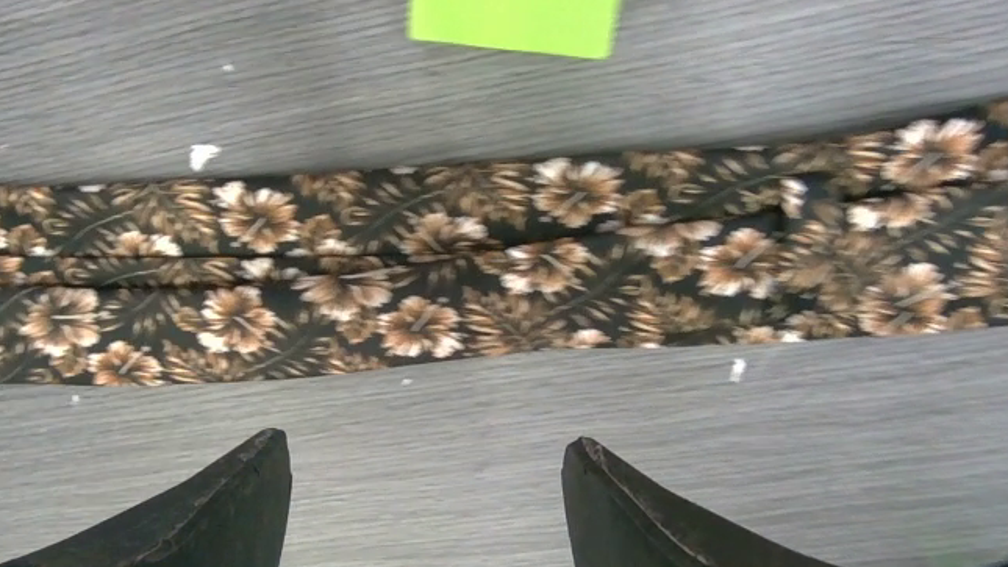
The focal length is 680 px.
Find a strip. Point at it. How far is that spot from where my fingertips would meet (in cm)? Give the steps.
Where the fingertips would meet: pixel (424, 452), depth ~ 14.9 cm
Strip: pixel (922, 228), depth ~ 19.7 cm
Ahead = object depth - fingertip depth = 19.7 - 14.9 = 4.8 cm
Right of the fingertips ~ 14.6 cm
Down from the fingertips ~ -6.0 cm
Straight-line distance = sqrt(ahead**2 + right**2 + down**2) = sqrt(4.8**2 + 14.6**2 + (-6.0)**2) = 16.5 cm
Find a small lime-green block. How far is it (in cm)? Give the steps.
Position in the image: (527, 19)
Edges: (408, 23), (616, 23)
Span in the image = 616 - 408 = 208 px
Real span ~ 5.1 cm
Depth = focal length * real span / span in the image = 680 * 5.1 / 208 = 16.7 cm
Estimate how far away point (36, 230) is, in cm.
21.6
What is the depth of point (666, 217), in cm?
20.0
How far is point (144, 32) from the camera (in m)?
0.193
